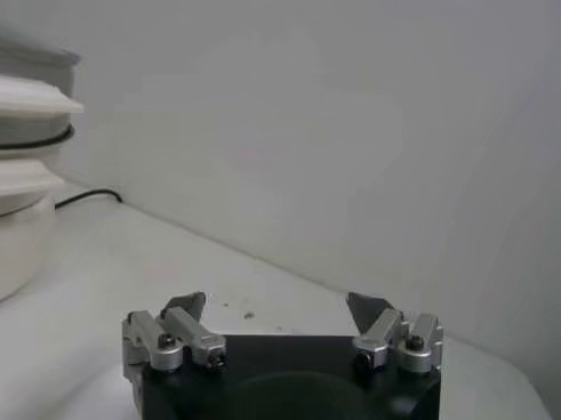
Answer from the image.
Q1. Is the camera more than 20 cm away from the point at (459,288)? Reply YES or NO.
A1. YES

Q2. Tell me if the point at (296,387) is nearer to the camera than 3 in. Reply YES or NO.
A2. NO

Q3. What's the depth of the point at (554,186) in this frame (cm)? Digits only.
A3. 44.8

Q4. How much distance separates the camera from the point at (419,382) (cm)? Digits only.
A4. 14.3

